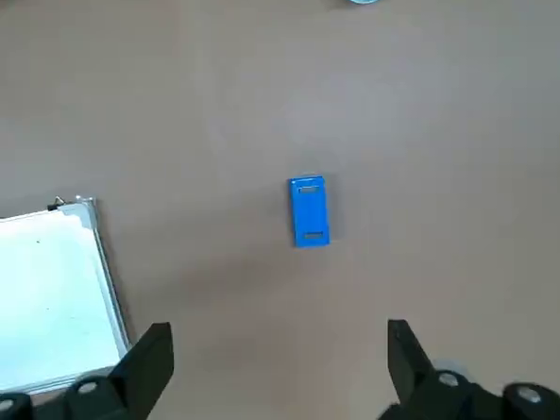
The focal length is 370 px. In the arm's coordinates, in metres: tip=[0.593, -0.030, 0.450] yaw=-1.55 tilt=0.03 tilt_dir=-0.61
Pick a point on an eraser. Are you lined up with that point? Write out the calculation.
Eraser: pixel (309, 212)
Going straight down, the gripper lands at: (293, 207)
Gap right in the picture ≈ 0.024 m
Gap up in the picture ≈ -0.007 m
Picture right, in the arm's axes = (cos(yaw), sin(yaw)) = (cos(-1.55), sin(-1.55)) = (0.021, -1.000)
Picture up, in the arm's axes = (-sin(yaw), cos(yaw)) = (1.000, 0.021)
Move = gap right × picture right + gap up × picture up = 0.024 × (0.021, -1.000) + (-0.007) × (1.000, 0.021) = (-0.006, -0.024) m
Target = tip + move = (0.593, -0.030) + (-0.006, -0.024) = (0.587, -0.054) m
Length of the move = √((-0.006)² + (-0.024)²) = 0.025 m
Lined up (within 0.02 m)? 0.025 ≥ 0.02, so no
